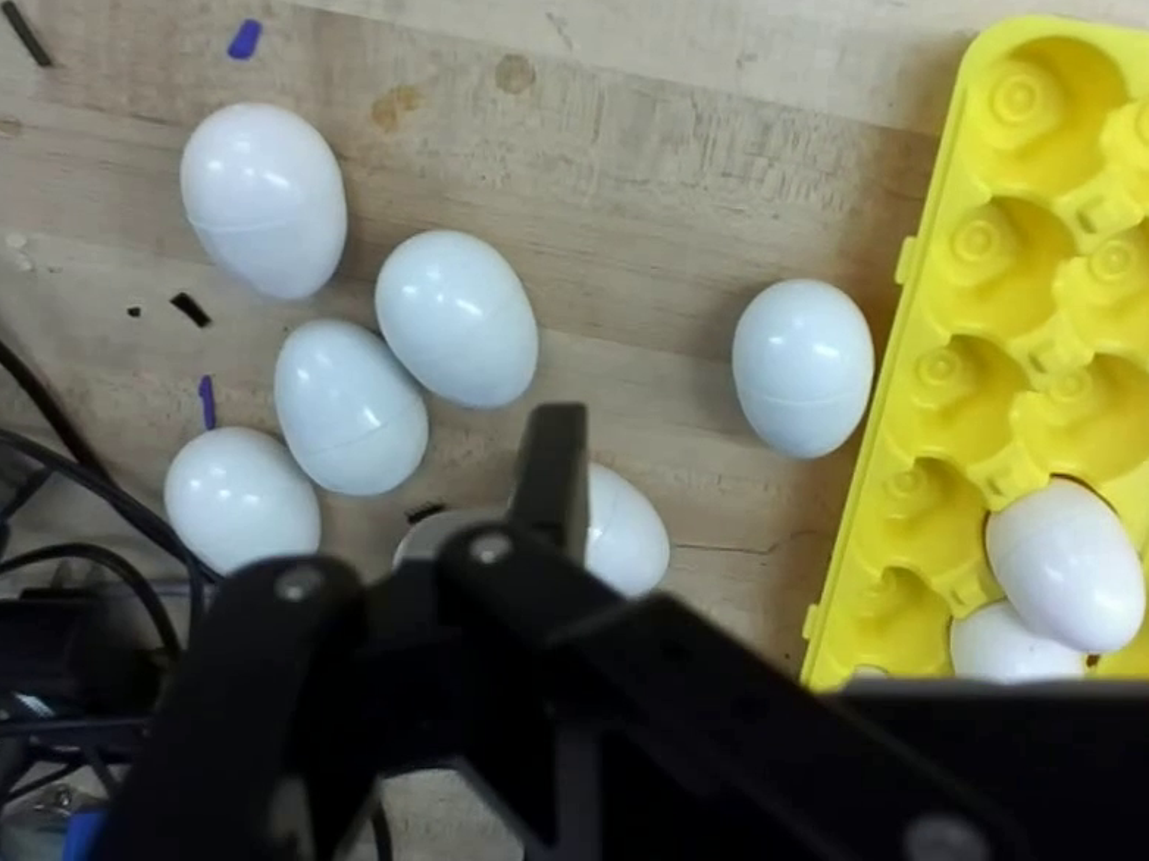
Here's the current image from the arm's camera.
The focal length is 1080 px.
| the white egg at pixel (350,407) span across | 6.0 cm. |
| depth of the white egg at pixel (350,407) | 34.2 cm. |
